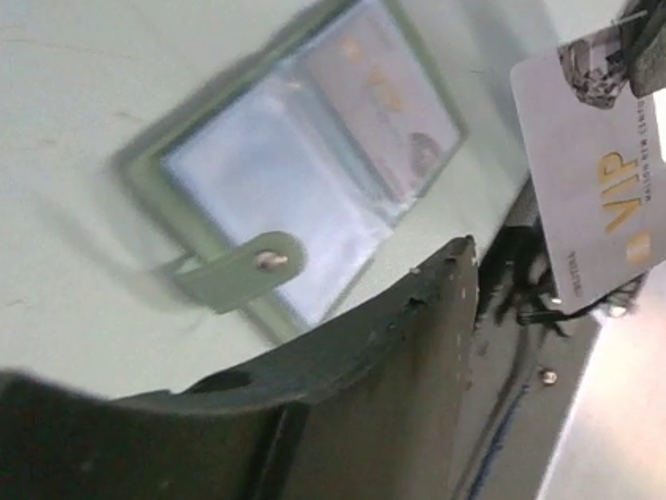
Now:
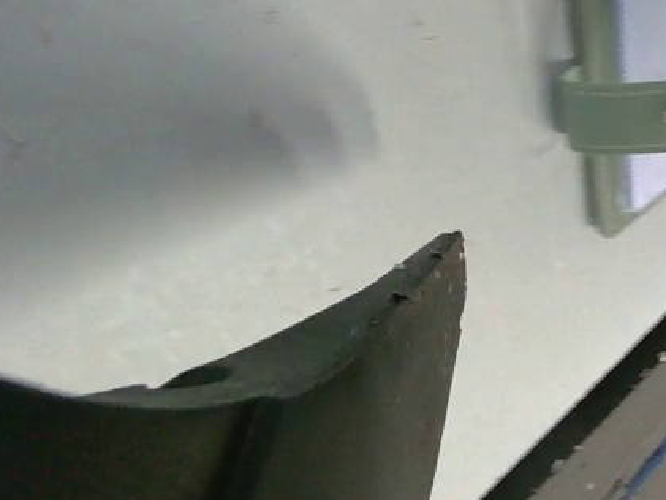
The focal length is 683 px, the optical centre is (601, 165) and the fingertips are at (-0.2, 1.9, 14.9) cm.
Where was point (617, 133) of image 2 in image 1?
[241, 289]
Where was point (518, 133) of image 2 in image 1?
[166, 323]
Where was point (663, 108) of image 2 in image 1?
[254, 261]
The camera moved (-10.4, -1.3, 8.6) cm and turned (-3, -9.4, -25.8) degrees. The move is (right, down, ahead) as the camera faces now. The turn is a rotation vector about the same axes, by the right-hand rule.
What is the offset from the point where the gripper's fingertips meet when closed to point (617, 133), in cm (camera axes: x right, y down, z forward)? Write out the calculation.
Match in image 1: (241, 289)
Lens distortion: small
With the camera's turn undone = (241, 289) rotated by (3, 9.4, 25.8) degrees = (363, 113)
Parallax in x = 363 - 617 = -254 px
Pixels from centre = 363 - 601 = -238 px
Depth = (focal length · move right - pixels from centre · move ahead) / parallax = (683 · (-10.4) - (-238) · 8.6) / (-254) = (-7103.2 - (-2046.8)) / (-254) = -5056.4 / (-254) = 19.9 cm
Right of the camera = (x - centre x) · depth / focal length = (617 - 601) · 19.9 / 683 = 0.5 cm
Down from the camera = (y - centre y) · depth / focal length = (133 - 165) · 19.9 / 683 = -0.9 cm
From the fingertips = (right, down, depth) - fingertips = (0.5, -0.9, 19.9) - (-0.2, 1.9, 14.9) = (0.7, -2.8, 5.0) cm
Between the fingers? no
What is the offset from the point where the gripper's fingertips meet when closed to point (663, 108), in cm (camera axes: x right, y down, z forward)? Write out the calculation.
Match in image 1: (254, 261)
Lens distortion: small
With the camera's turn undone = (254, 261) rotated by (3, 9.4, 25.8) degrees = (383, 95)
Parallax in x = 383 - 663 = -280 px
Pixels from centre = 383 - 601 = -218 px
Depth = (focal length · move right - pixels from centre · move ahead) / parallax = (683 · (-10.4) - (-218) · 8.6) / (-280) = (-7103.2 - (-1874.8)) / (-280) = -5228.4 / (-280) = 18.7 cm
Right of the camera = (x - centre x) · depth / focal length = (663 - 601) · 18.7 / 683 = 1.7 cm
Down from the camera = (y - centre y) · depth / focal length = (108 - 165) · 18.7 / 683 = -1.6 cm
From the fingertips = (right, down, depth) - fingertips = (1.7, -1.6, 18.7) - (-0.2, 1.9, 14.9) = (1.9, -3.5, 3.8) cm
Between the fingers? no
